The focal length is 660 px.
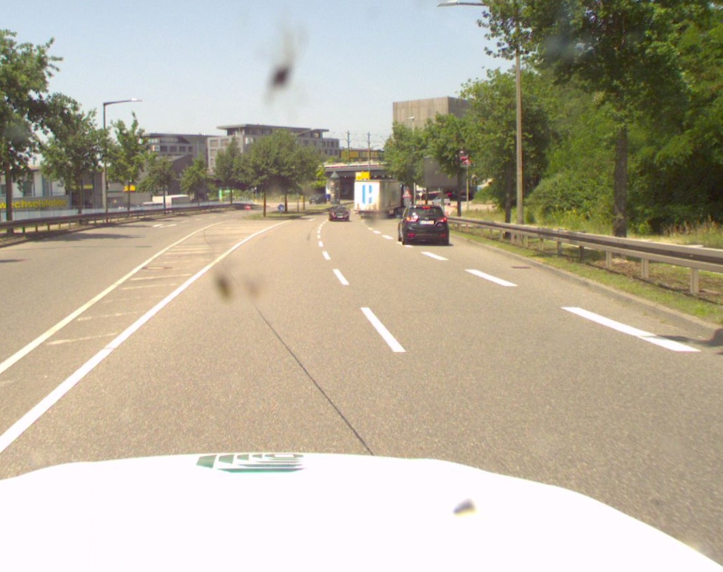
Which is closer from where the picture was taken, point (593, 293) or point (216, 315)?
point (216, 315)

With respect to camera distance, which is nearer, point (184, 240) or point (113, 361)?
point (113, 361)

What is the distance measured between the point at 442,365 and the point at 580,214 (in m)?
27.5

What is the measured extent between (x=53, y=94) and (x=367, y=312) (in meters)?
22.1

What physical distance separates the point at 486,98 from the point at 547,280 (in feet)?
43.5

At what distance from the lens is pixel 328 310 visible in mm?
9903

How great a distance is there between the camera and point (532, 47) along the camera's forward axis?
1535cm

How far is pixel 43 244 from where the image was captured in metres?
23.5

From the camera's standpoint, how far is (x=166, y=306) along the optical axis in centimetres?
985

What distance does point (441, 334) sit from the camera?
27.0ft

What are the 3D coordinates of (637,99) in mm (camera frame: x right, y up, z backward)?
(6454, 4511, -16999)

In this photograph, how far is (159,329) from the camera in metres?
8.02

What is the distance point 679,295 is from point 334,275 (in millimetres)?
6653

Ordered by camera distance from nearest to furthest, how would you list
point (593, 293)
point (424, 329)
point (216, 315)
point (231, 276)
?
point (424, 329), point (216, 315), point (593, 293), point (231, 276)

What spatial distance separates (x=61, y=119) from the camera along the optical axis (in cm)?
2545

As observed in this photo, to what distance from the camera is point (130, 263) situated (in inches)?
669

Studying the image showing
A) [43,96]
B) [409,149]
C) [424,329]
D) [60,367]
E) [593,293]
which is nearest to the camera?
[60,367]

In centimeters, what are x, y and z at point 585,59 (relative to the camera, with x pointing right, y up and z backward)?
(479, 497, -1521)

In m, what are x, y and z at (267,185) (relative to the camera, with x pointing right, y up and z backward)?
(-9.67, 9.77, -64.06)

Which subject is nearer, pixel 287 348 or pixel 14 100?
pixel 287 348

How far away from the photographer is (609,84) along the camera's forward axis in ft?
48.6

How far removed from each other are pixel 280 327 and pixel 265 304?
80.7 inches

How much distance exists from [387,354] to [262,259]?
12334 millimetres
